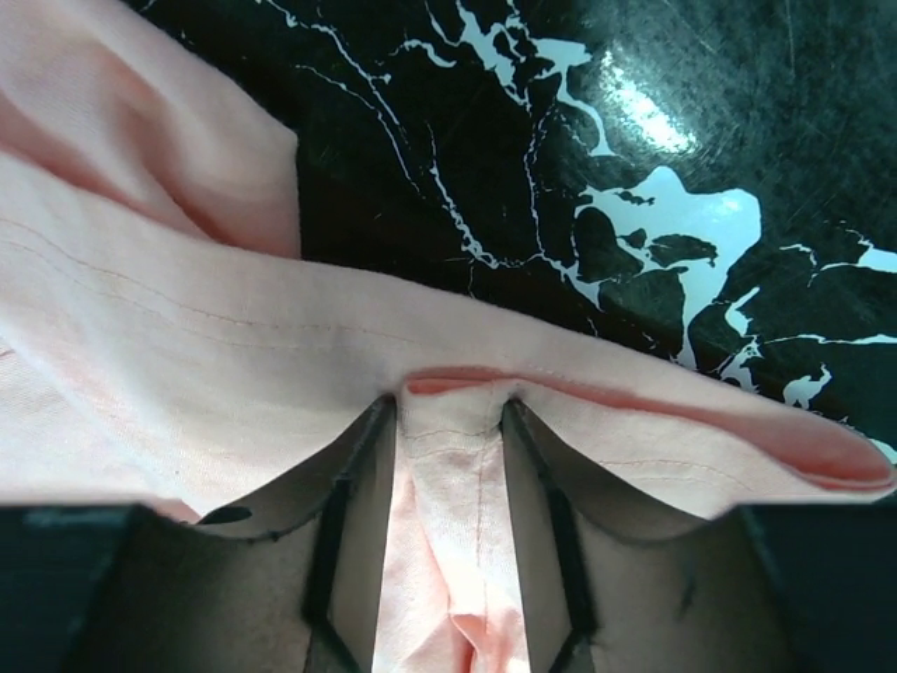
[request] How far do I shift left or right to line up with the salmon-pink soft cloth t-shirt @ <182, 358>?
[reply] Estimate: 0.059 m left.
